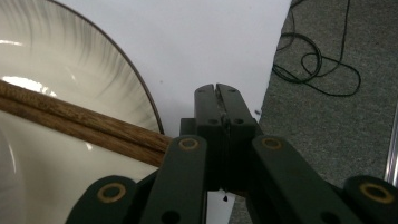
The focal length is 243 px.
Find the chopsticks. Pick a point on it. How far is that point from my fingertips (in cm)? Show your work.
Where the fingertips would meet: at (213, 109), depth ~ 11.2 cm
Chopsticks: at (59, 113), depth ~ 11.5 cm
Forward = object depth - fingertip depth = 11.5 - 11.2 = 0.3 cm
Right of the fingertips ~ -7.3 cm
Down from the fingertips ~ 0.2 cm
Distance = sqrt(forward**2 + right**2 + down**2) = sqrt(0.3**2 + (-7.3)**2 + 0.2**2) = 7.3 cm
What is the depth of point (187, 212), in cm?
4.9
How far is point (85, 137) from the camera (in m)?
0.12
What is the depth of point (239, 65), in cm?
14.6
